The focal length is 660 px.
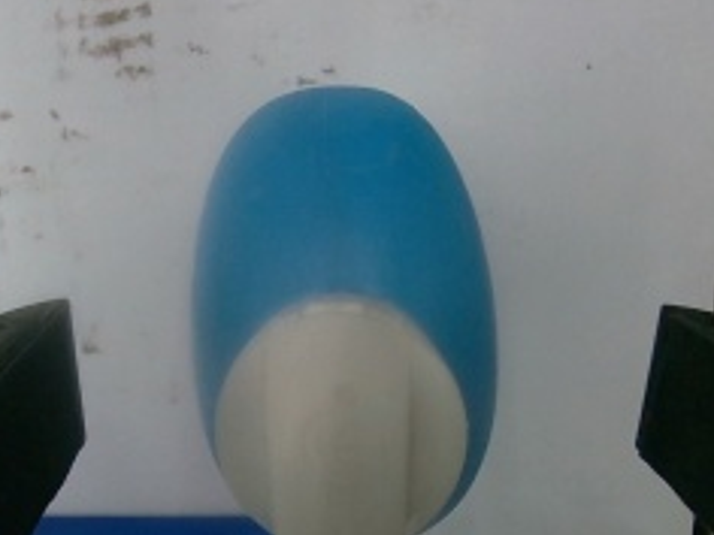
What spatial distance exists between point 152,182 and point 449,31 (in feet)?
0.430

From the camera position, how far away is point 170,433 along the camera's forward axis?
0.279 m

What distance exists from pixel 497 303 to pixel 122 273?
0.156 metres

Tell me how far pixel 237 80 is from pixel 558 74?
124 millimetres

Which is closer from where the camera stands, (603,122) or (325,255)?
(325,255)

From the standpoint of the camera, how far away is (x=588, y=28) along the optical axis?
259mm

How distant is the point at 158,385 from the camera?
27.6 centimetres

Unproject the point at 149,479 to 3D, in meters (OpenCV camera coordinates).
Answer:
(-0.093, 0.095, 0.282)

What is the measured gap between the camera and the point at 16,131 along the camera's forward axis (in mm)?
259

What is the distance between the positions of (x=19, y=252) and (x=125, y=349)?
6.1 centimetres

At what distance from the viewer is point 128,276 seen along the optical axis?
26.9cm

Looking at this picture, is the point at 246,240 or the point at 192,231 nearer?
the point at 246,240

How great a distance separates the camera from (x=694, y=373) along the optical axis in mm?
90

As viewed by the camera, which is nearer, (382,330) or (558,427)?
(382,330)

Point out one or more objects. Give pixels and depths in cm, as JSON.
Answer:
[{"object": "bottle", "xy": [340, 261], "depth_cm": 10.0}, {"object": "cap", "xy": [334, 439], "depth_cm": 7.8}]

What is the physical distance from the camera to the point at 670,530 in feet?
0.953

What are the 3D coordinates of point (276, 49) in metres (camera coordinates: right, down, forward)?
(-0.032, -0.085, 0.257)

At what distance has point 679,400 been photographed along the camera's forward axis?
93mm
